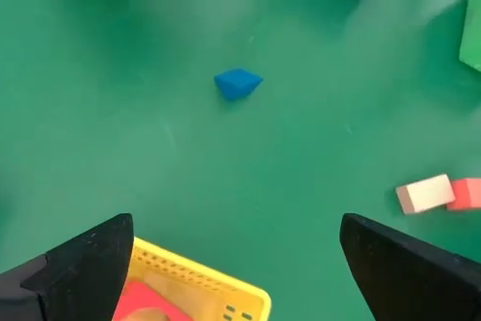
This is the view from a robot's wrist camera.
<question>In this photo, which way should my eyes move to go from the blue block at pixel [237, 82] to the red block at pixel [472, 190], left or right?</question>
<answer>Right.</answer>
<question>Approaching the blue block at pixel [237, 82] to sweep it apart from the red block at pixel [472, 190]: come at it from the left or right, in camera terms?</question>
<answer>Right.</answer>
